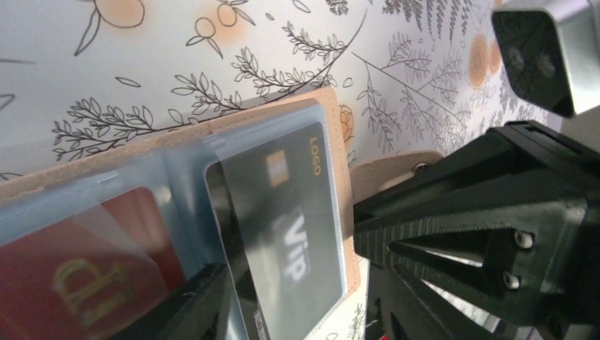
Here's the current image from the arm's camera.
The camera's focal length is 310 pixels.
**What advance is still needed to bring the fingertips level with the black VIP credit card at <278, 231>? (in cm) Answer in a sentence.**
The axial distance from the jaws to the black VIP credit card at <278, 231> is 2 cm.

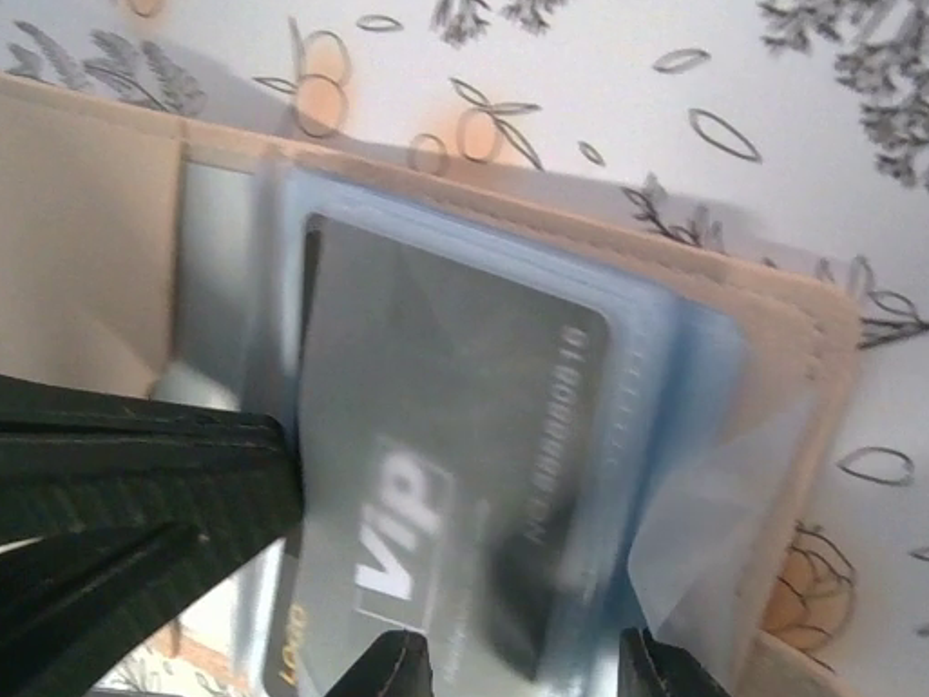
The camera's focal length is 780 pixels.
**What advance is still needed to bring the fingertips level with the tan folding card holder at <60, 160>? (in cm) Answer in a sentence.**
The axial distance from the jaws to the tan folding card holder at <60, 160> is 7 cm.

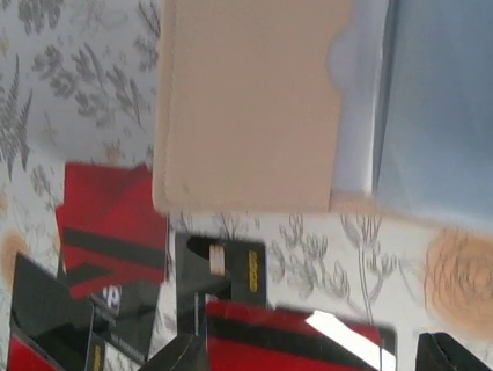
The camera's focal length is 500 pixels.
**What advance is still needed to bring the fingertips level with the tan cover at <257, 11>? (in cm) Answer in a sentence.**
The axial distance from the jaws to the tan cover at <257, 11> is 9 cm.

